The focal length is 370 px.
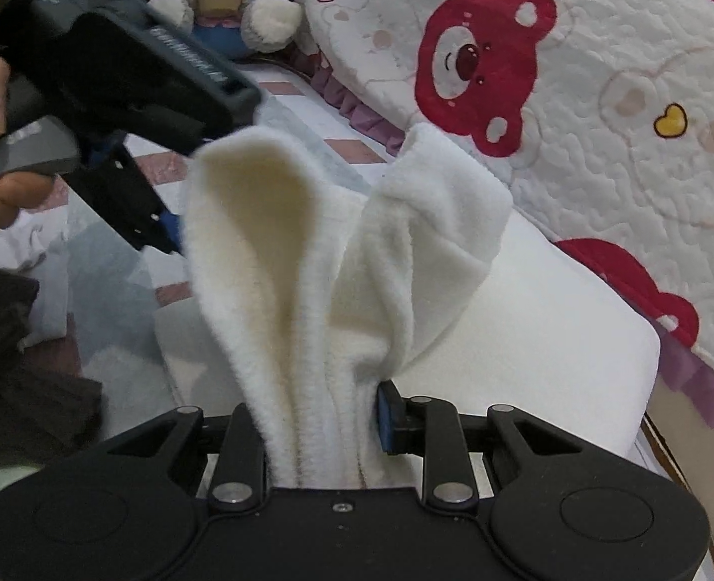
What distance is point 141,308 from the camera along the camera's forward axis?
24.5 cm

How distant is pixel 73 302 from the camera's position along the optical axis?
0.223m

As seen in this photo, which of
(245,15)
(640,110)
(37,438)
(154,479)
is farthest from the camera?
(245,15)

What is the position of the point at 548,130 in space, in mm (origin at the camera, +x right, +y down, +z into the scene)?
(225, -188, 372)

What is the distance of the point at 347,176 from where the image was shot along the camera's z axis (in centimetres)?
45.3

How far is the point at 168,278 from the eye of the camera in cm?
27.1

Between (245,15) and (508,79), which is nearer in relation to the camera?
(508,79)

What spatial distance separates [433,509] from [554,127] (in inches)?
17.33

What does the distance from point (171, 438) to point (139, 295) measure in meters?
0.218

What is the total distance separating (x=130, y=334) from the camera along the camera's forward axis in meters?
0.227

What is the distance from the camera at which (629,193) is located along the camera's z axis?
1.025 feet

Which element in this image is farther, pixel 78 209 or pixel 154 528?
pixel 78 209

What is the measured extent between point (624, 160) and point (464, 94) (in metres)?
0.237

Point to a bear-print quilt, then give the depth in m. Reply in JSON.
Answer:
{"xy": [622, 103], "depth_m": 0.287}

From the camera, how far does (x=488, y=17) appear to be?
37.6 centimetres

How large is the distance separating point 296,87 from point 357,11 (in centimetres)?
19.0

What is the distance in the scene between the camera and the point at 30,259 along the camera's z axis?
0.751ft

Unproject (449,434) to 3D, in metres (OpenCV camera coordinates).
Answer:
(0.021, 0.032, 0.079)
